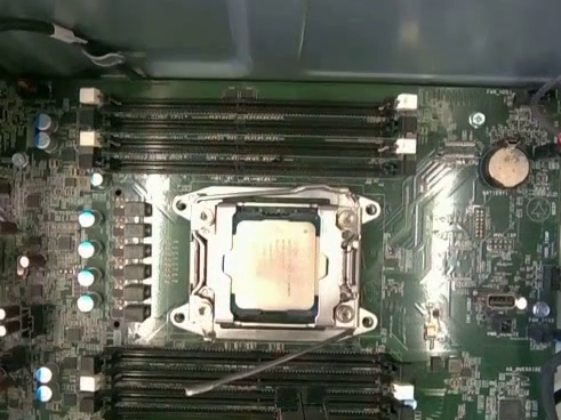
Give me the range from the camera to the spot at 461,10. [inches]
6.3
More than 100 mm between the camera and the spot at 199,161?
Yes.
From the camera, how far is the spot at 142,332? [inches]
8.8
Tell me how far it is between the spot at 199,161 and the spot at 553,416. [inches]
8.4
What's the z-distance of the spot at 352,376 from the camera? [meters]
0.221
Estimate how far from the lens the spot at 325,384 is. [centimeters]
22.0
